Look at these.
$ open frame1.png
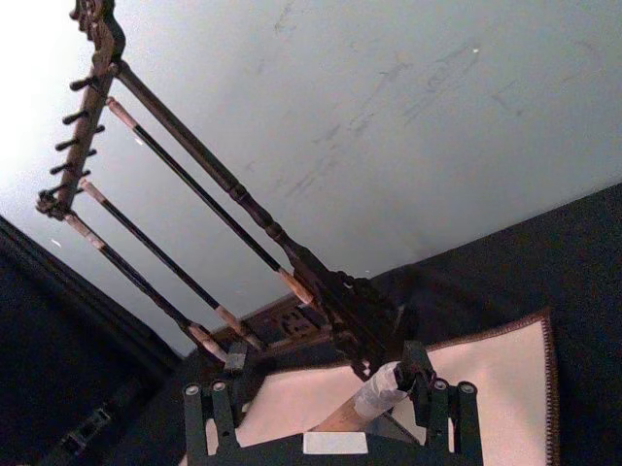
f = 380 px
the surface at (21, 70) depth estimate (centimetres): 58
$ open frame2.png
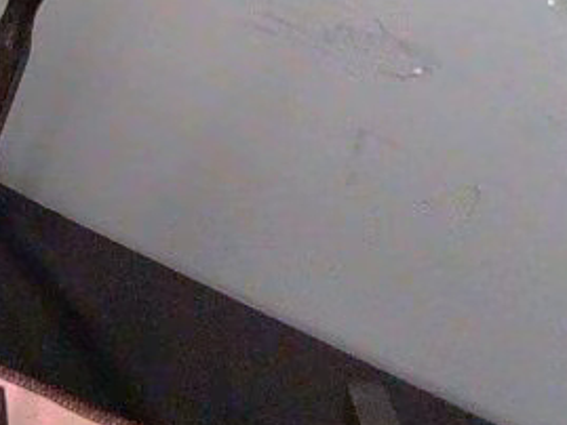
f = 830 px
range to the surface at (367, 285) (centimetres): 46
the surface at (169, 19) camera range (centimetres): 41
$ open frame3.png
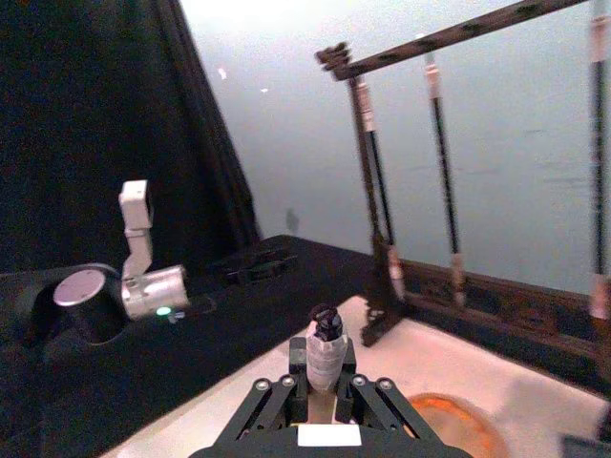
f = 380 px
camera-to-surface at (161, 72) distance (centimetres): 98
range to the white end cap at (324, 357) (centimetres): 13
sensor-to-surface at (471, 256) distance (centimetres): 57
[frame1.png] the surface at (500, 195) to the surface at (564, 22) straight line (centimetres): 15
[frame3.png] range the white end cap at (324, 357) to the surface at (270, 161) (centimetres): 86
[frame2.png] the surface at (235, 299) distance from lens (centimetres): 46
